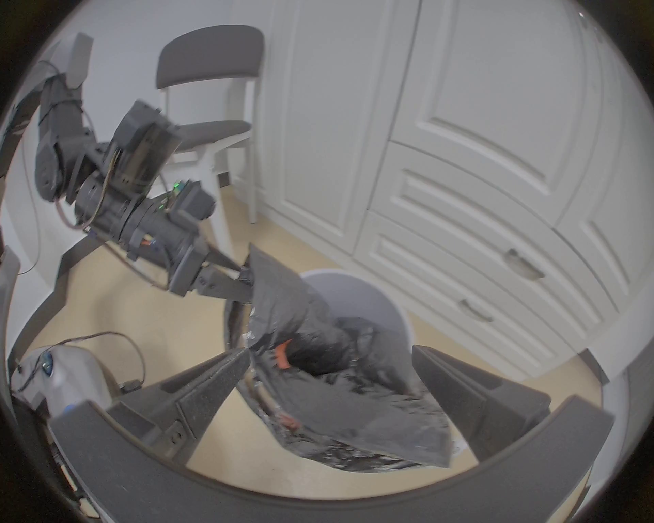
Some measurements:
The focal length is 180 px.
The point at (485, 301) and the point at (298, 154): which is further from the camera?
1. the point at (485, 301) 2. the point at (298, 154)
2.
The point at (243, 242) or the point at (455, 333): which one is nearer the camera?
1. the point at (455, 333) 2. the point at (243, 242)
1.
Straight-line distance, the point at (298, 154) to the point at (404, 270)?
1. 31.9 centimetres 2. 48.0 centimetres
2.
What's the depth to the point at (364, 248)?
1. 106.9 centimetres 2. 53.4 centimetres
2.
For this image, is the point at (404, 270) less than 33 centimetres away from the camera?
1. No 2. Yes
1.
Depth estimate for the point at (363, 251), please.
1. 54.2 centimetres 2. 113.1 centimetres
1.
